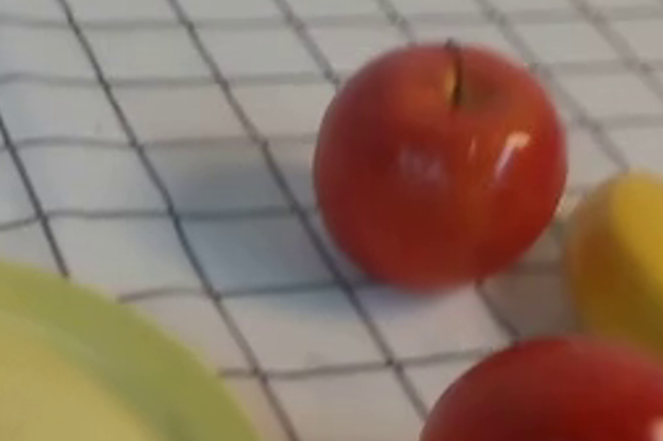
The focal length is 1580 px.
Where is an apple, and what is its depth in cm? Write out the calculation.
Pixel: (444, 156)
Edge pixels: (315, 165), (564, 165)
Apparent size = 564 - 315 = 249 px
Real size ~ 7.4 cm
Distance = focal length * real size / apparent size = 1580 * 7.4 / 249 = 47.0 cm
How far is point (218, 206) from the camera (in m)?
0.516
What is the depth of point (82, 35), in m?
0.572
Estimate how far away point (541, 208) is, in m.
0.480
